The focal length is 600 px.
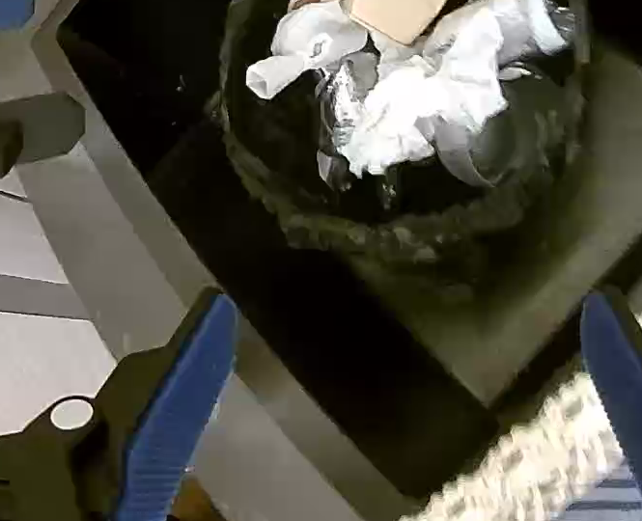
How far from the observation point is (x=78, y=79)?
377 mm

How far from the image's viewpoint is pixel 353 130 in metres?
0.378

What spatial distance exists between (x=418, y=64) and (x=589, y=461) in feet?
0.819

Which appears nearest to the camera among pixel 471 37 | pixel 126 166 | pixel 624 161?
pixel 471 37

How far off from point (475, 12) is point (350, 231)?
0.479 ft

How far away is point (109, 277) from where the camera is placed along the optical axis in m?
0.338

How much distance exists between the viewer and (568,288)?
0.395 meters

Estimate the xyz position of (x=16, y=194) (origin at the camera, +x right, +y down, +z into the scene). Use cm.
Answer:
(-35.8, -6.1, 62.9)

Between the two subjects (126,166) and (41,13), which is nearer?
(126,166)

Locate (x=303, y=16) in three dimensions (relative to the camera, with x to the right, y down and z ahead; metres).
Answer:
(-0.014, -0.162, 0.374)

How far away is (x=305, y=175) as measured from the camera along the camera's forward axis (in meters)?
0.418

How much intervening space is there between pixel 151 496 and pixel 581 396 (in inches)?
7.38

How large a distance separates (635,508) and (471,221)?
163 millimetres

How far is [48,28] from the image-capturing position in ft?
1.310

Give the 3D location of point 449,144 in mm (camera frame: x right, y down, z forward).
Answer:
(78, -70, 349)

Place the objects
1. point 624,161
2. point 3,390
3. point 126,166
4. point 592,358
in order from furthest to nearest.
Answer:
point 3,390 → point 624,161 → point 126,166 → point 592,358

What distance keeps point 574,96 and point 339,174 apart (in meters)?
0.181

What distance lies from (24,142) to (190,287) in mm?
176

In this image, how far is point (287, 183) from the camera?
36.1 cm

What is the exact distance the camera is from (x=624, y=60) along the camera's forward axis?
15.21 inches

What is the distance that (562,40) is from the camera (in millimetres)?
296

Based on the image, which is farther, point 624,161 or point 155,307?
point 624,161

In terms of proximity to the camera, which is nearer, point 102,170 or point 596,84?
point 102,170
